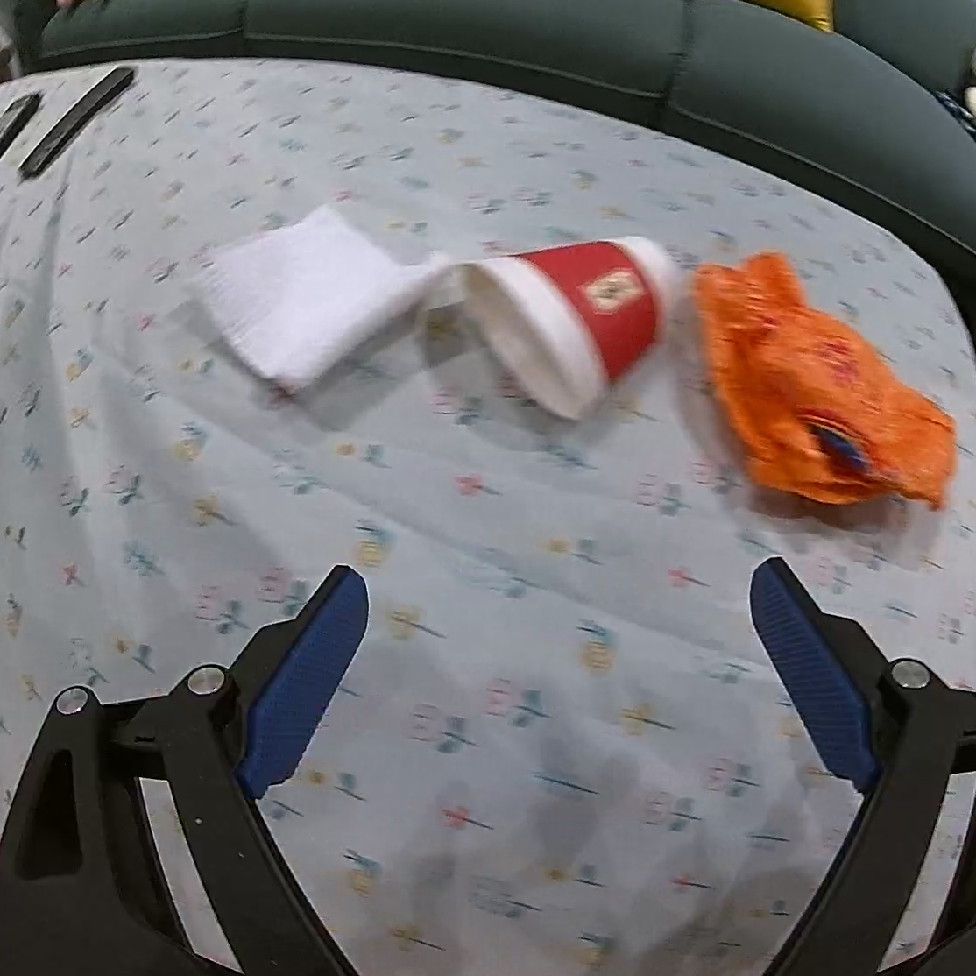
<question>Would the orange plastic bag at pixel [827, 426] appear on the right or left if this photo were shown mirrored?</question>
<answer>left</answer>
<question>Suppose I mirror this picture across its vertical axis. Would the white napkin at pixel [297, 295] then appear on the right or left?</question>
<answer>right</answer>
